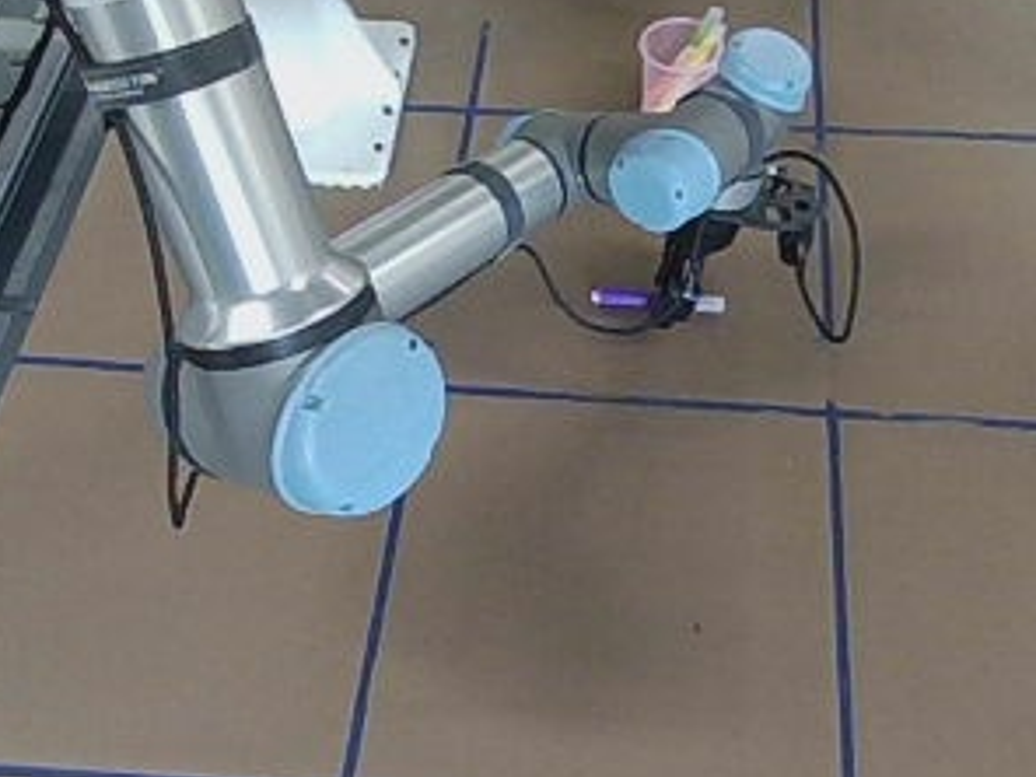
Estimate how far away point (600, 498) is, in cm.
118.1
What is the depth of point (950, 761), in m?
1.041
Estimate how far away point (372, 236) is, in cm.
94.9
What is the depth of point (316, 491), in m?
0.733
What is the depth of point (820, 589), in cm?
112.8
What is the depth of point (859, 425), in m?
1.232
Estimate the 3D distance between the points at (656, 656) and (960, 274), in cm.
54.5
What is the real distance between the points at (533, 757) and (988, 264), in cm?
70.6
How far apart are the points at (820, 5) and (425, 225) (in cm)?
83.7
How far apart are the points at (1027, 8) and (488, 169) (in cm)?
89.6
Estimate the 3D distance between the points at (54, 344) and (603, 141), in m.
0.610
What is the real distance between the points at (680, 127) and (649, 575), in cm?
38.7
